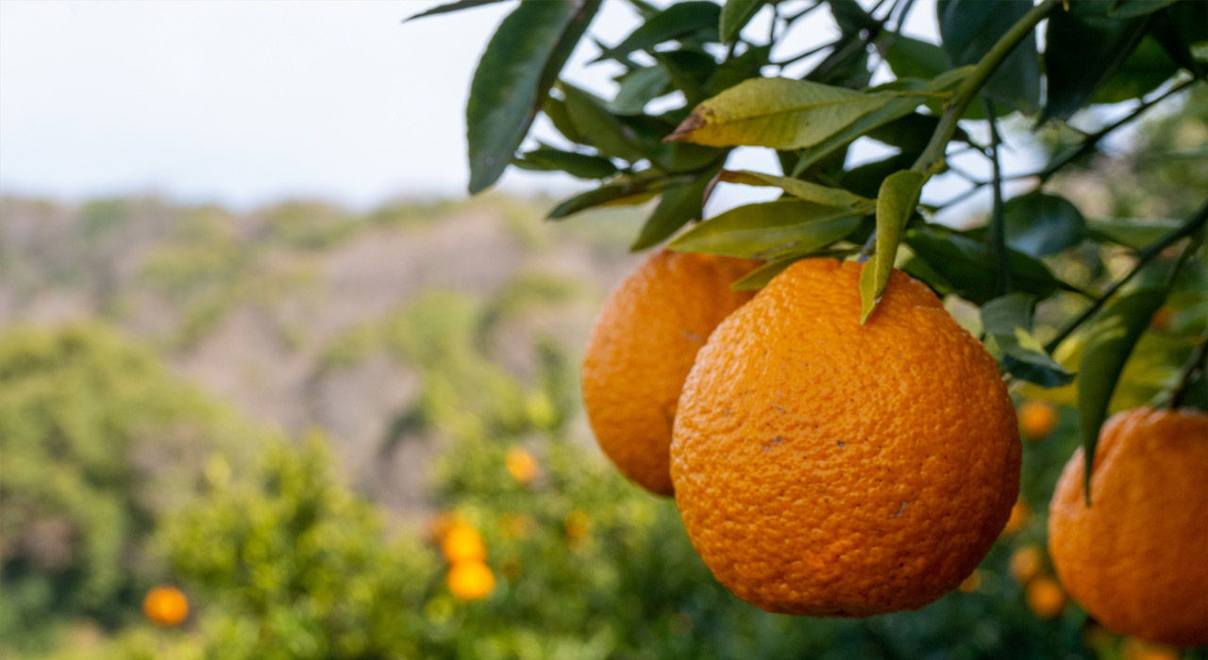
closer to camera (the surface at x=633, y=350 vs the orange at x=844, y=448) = The orange at x=844, y=448
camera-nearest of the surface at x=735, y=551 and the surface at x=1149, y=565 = The surface at x=735, y=551
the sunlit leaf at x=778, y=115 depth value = 287 millimeters
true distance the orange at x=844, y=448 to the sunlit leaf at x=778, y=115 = 85 millimeters
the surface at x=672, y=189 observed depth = 368 millimeters
